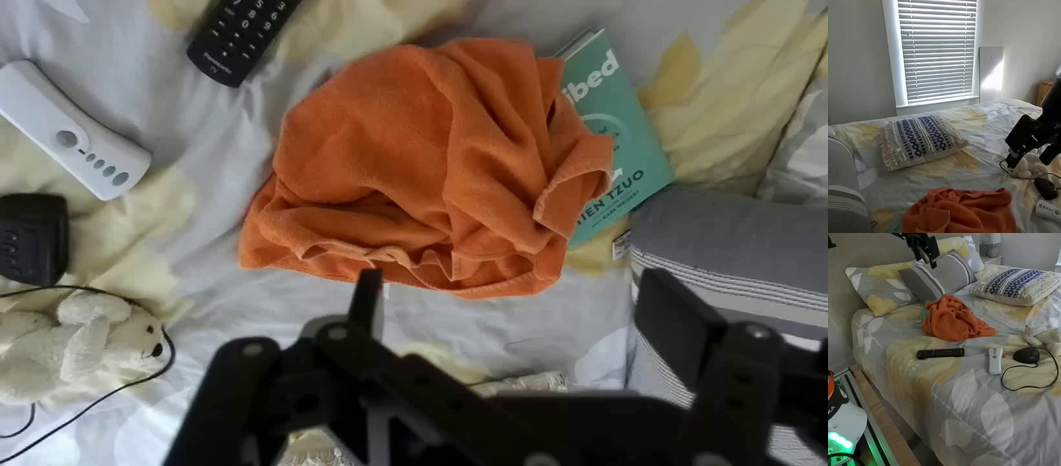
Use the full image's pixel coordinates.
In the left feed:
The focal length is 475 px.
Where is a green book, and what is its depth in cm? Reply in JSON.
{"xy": [624, 142], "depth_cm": 54.7}
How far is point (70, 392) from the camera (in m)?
0.620
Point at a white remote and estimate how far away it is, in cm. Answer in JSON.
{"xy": [73, 131], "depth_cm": 41.6}
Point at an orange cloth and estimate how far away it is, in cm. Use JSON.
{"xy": [400, 149], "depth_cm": 43.5}
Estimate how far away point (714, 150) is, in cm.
61.1
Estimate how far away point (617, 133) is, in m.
0.537
